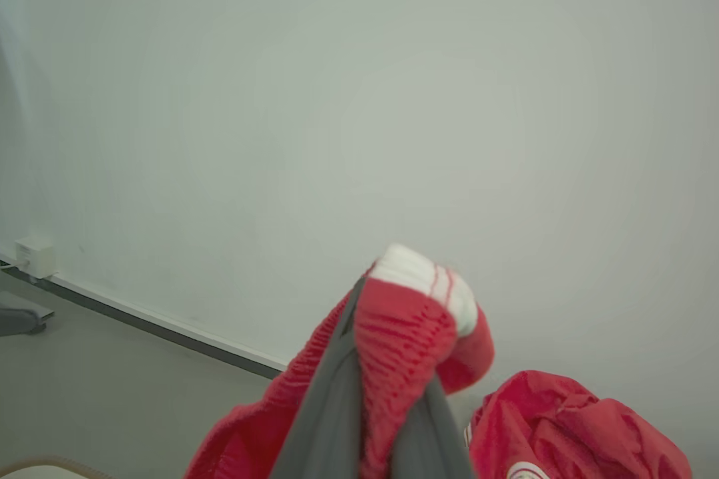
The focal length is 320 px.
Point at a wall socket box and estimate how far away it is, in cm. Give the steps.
Position in the image: (34, 257)
Opposite edges: (35, 236), (35, 278)
Apparent size = 278 − 236 = 42 px
Actual size ≈ 11.5 cm
Distance = focal length × actual size / apparent size = 320 × 11.5 / 42 = 87.6 cm
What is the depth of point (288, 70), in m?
0.573
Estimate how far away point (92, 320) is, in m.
0.862
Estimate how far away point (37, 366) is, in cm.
69.5
